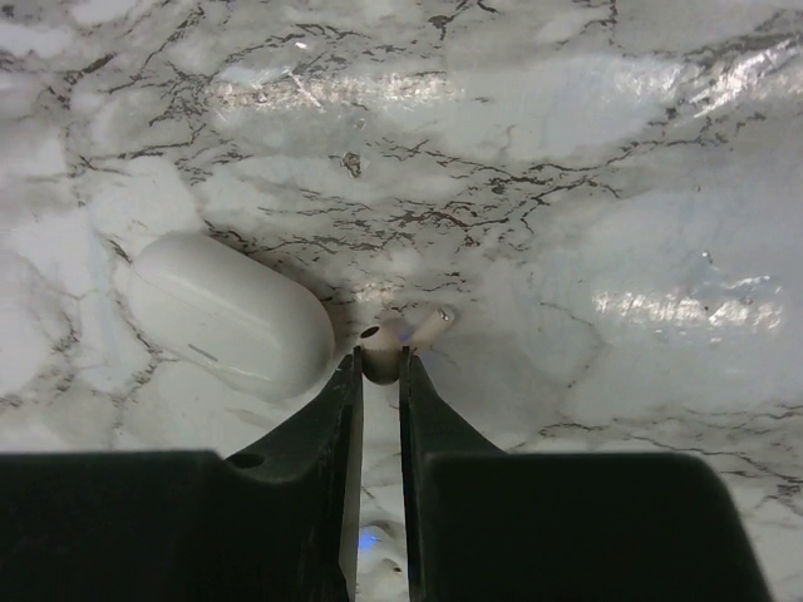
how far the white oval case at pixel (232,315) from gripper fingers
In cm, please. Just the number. 4.7
